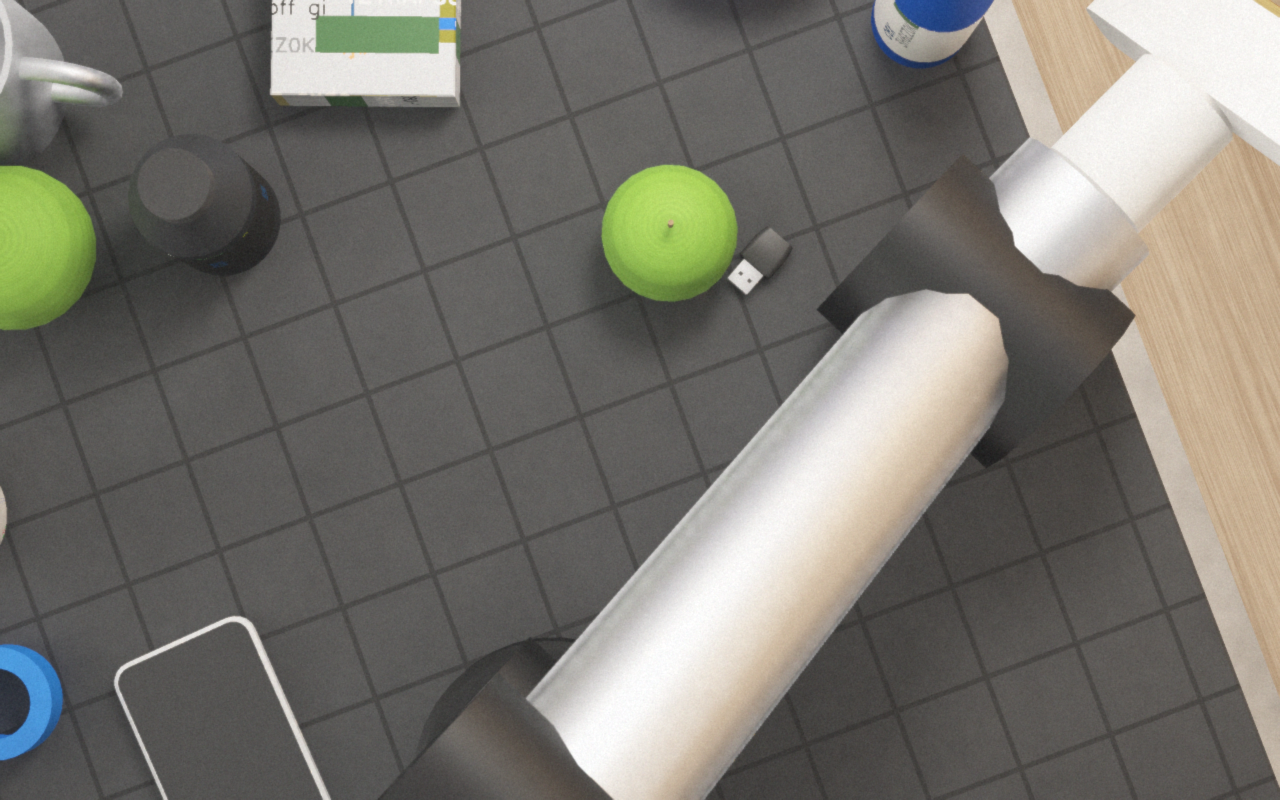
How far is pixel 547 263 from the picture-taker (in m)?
1.017

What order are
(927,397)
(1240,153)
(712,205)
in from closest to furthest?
(927,397) < (712,205) < (1240,153)

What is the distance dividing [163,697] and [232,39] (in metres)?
0.307

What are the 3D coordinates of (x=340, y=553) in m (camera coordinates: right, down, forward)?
(-0.139, 0.071, 1.010)

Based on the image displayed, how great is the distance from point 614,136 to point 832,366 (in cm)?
19.5

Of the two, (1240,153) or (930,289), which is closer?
(930,289)

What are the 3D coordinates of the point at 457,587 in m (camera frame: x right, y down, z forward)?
(-0.084, 0.087, 1.009)

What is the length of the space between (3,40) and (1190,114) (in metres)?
0.540

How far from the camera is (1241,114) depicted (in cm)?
90.4

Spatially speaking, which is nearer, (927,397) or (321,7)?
(927,397)

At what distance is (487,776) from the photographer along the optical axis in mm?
709

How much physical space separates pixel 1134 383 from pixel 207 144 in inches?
46.86

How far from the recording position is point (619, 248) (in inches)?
38.20

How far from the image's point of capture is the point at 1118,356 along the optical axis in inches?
76.59

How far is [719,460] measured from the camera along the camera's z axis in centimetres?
101.3

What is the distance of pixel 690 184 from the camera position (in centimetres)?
96.8

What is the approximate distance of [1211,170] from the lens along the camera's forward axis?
1578 mm
